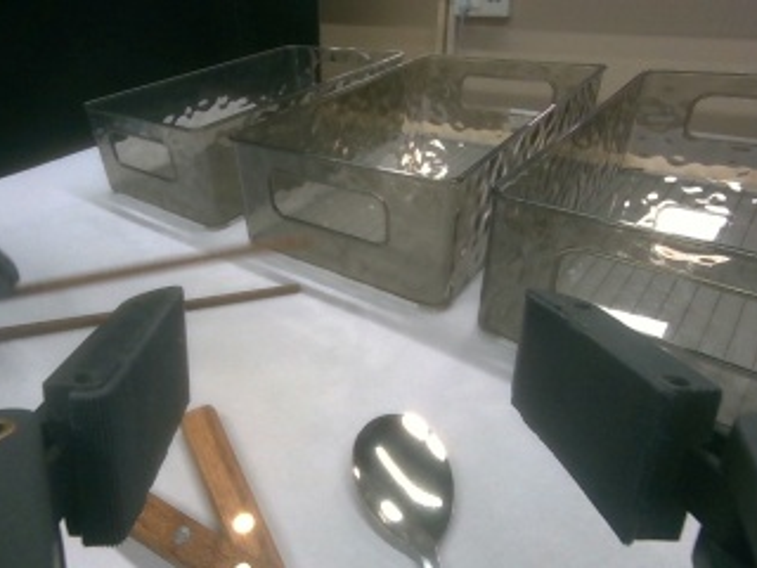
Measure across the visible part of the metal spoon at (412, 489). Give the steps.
Actual span: about 3.4 cm
Edge pixels: (358, 489), (453, 489)
Span in pixels = 453 - 358 = 95 px
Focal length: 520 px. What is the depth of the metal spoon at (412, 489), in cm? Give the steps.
Distance = focal length * actual span / span in pixels = 520 * 3.4 / 95 = 18.6 cm
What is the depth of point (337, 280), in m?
0.315
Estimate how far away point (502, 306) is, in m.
0.249
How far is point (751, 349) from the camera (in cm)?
23.6
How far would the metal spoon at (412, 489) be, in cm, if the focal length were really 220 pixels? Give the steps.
Distance = focal length * actual span / span in pixels = 220 * 3.4 / 95 = 7.9 cm
